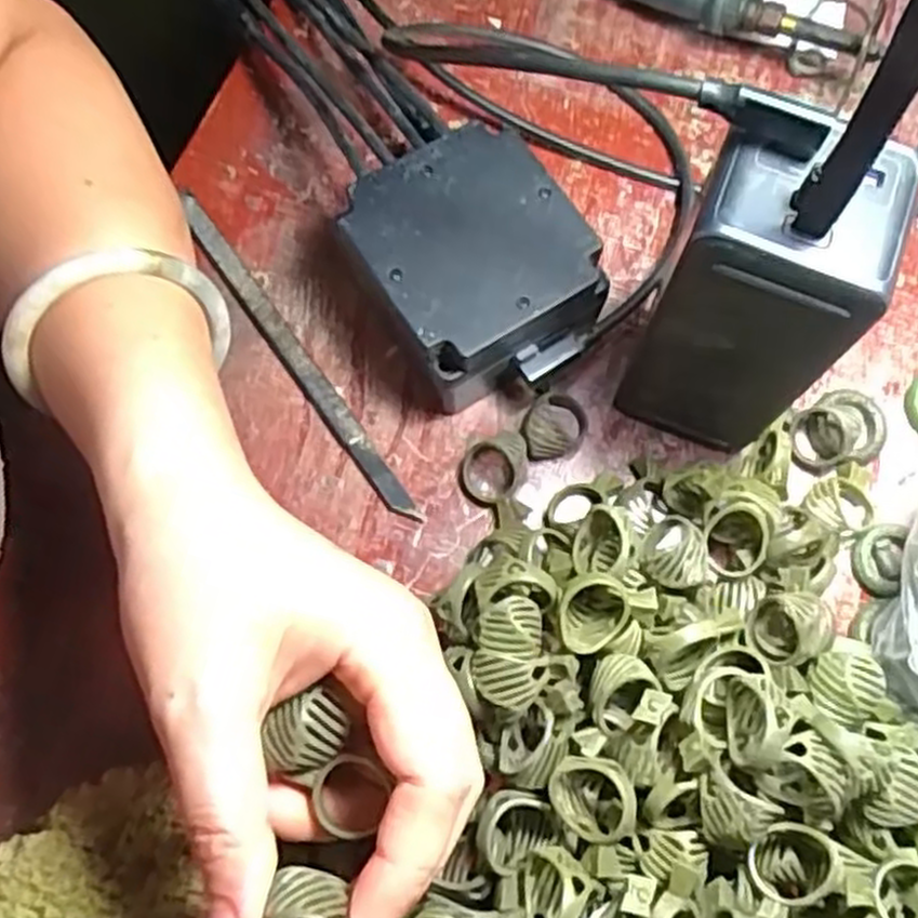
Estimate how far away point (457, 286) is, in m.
0.30
